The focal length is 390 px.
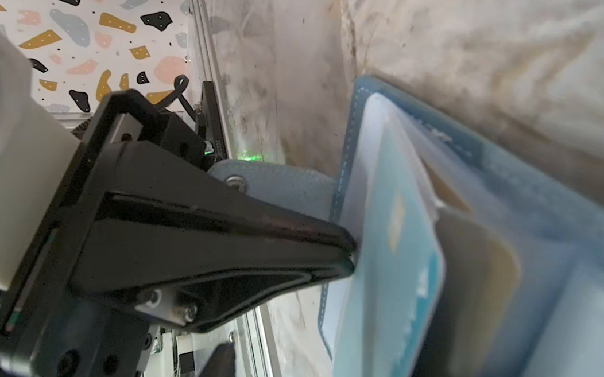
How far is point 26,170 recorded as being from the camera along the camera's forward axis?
11.8 cm

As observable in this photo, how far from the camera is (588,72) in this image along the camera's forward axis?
0.207 ft

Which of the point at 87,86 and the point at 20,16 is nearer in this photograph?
the point at 20,16

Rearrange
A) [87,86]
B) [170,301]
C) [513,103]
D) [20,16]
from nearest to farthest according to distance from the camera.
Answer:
[513,103] < [170,301] < [20,16] < [87,86]

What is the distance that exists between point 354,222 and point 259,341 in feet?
0.603

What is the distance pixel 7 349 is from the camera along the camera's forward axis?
11.4cm

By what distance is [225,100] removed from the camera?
346 millimetres

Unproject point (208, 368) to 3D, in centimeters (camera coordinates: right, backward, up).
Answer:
(-2.0, -8.6, -3.5)

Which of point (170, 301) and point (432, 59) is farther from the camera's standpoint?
point (170, 301)

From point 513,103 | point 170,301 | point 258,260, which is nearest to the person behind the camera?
point 513,103

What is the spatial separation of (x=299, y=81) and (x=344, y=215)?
74 millimetres

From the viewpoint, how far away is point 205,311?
0.154m

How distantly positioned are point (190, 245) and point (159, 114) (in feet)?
0.234

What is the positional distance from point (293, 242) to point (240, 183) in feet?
0.117

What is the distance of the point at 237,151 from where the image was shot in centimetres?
31.4

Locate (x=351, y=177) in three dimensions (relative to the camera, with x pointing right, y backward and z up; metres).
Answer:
(0.016, -0.128, 0.004)

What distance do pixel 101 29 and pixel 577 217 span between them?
0.640m

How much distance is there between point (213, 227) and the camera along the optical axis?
12.5cm

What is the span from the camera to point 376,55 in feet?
0.390

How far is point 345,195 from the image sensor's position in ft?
0.434

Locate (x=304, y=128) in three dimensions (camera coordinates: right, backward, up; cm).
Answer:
(0.1, -17.9, 2.7)

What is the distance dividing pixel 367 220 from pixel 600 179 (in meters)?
0.059

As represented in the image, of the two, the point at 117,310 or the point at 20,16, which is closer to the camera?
the point at 117,310
